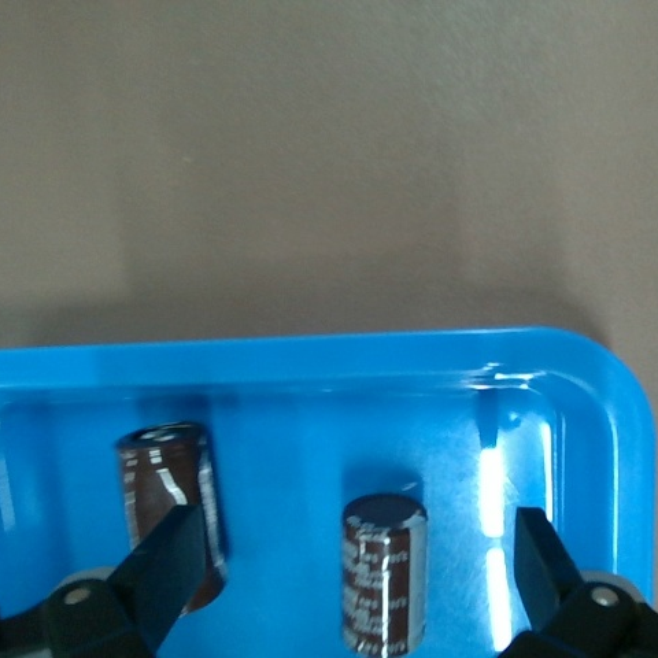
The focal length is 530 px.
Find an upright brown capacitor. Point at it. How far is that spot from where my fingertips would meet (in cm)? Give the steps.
Where the fingertips would meet: at (359, 535), depth ≈ 16.4 cm
Upright brown capacitor: at (385, 575), depth ≈ 17.2 cm
Forward = object depth − fingertip depth = 17.2 − 16.4 = 0.8 cm
Right of the fingertips ≈ 0.8 cm
Down from the fingertips ≈ 1.6 cm
Total distance = √(forward² + right² + down²) = √(0.8² + 0.8² + 1.6²) = 2.0 cm
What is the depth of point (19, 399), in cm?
19.4
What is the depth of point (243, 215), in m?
0.190
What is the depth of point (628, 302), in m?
0.183
